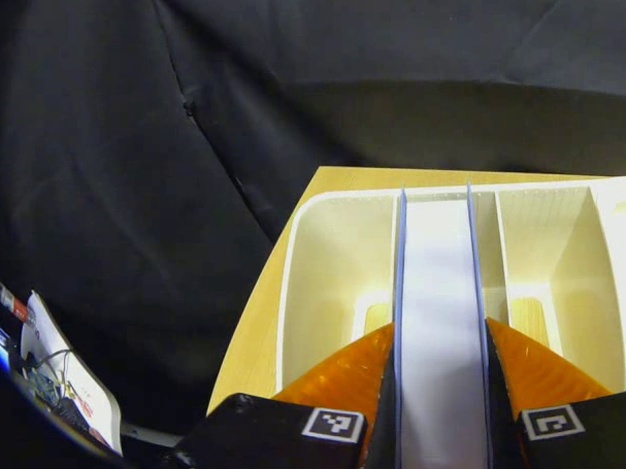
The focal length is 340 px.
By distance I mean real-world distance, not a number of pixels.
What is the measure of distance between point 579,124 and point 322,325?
1.453 ft

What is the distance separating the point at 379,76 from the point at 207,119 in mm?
369

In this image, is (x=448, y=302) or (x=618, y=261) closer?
(x=448, y=302)

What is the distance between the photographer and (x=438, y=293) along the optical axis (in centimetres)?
12.4

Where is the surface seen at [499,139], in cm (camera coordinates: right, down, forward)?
(27.0, -15.9, 40.4)

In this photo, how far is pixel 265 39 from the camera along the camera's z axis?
423 millimetres

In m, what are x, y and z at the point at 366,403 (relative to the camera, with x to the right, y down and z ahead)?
(0.010, 0.057, 0.085)

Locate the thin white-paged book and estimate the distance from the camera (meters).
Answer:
(440, 308), 0.120 meters

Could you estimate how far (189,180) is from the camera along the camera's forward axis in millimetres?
658

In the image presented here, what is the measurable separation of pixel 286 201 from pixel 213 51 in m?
0.412

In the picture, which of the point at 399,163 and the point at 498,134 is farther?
the point at 399,163

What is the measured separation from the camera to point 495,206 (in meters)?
0.223

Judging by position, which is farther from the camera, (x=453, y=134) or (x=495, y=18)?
(x=453, y=134)

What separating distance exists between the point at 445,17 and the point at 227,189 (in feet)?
1.901

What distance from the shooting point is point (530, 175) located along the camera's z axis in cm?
42.9

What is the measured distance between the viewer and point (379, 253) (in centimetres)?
32.0

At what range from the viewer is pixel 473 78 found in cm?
34.3

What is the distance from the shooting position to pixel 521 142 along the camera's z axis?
1.283 ft
